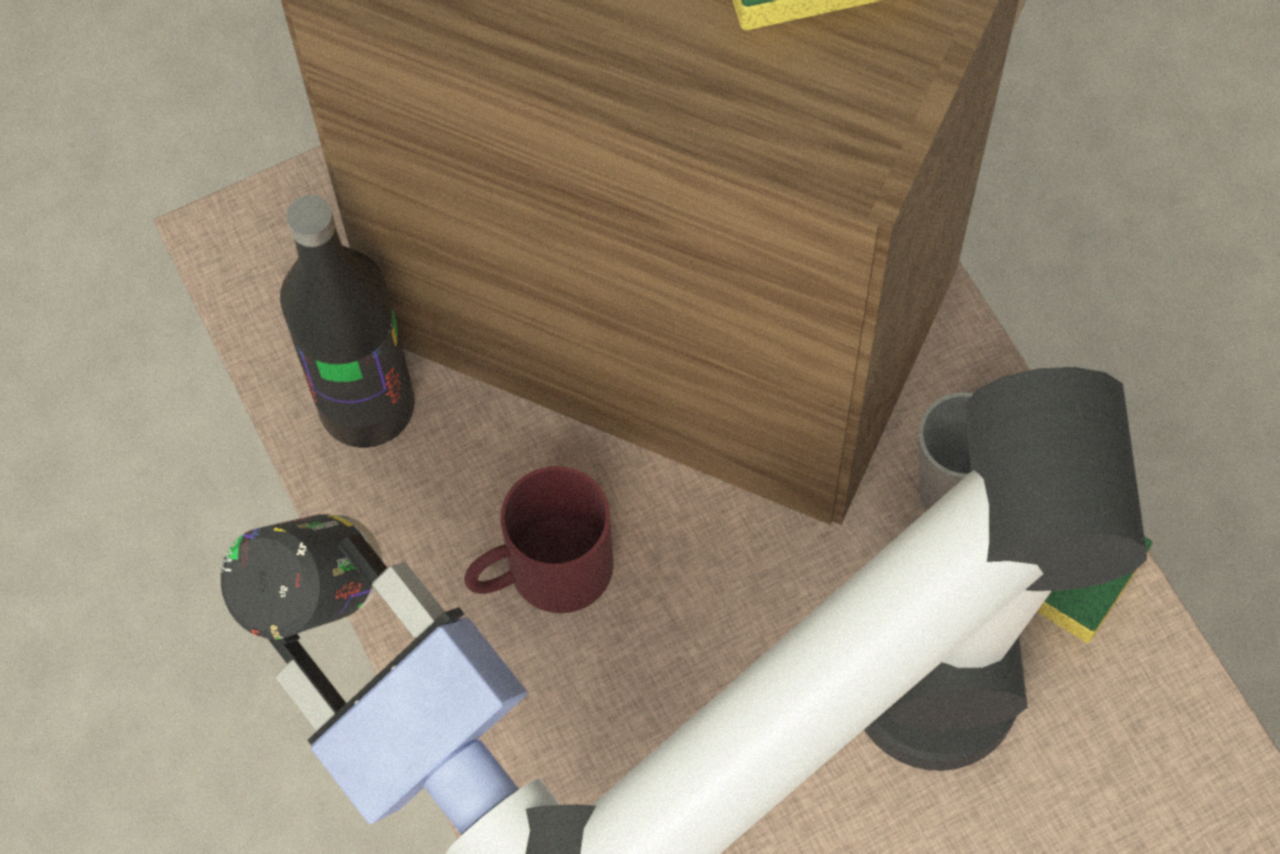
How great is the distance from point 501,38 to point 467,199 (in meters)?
0.170

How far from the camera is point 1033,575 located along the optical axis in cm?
132.3

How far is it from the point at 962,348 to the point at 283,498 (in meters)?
1.060

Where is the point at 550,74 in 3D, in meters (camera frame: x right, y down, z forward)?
(-0.053, -0.210, 1.375)

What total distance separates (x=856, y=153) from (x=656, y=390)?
36.9cm

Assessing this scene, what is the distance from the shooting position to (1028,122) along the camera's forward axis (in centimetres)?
281.4

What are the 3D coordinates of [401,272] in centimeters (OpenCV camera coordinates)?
(-17.5, -11.3, 168.8)

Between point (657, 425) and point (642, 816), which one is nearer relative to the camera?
point (642, 816)

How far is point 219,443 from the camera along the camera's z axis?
8.723ft

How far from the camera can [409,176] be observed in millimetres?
1540

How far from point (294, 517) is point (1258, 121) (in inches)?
49.38

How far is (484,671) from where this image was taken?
138.0cm

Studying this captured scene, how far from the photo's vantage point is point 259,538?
1385 millimetres

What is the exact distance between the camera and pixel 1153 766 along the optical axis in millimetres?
1674

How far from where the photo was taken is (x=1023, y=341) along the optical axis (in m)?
2.694

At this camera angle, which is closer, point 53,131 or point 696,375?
point 696,375

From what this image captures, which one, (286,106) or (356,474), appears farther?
(286,106)
